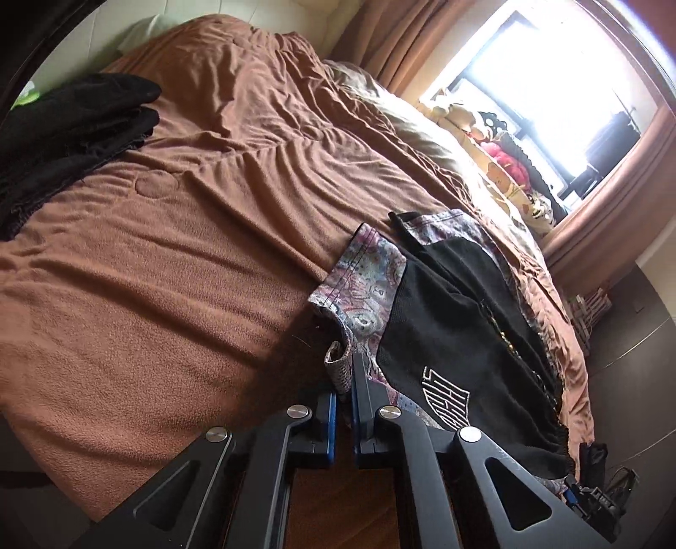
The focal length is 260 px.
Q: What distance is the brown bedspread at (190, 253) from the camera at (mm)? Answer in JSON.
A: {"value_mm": 201}
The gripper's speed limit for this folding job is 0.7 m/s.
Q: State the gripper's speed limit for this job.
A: The gripper's speed limit is 0.7 m/s.
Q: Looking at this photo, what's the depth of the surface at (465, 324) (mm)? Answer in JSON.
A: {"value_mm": 315}
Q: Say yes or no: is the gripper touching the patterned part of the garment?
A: Yes, the gripper's jaws are at the edge of the patterned trim.
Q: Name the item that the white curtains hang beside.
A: The curtains are brownish rather than white, and they hang beside a bright window.
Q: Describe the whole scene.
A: A two-jawed gripper reaches over a bed with a wrinkled brown cover and holds the edge of a black garment with patterned trim. Another dark, folded piece of fabric lies on the left side of the bed. In the background, a bright window with curtains has a pile of assorted items in front of it.
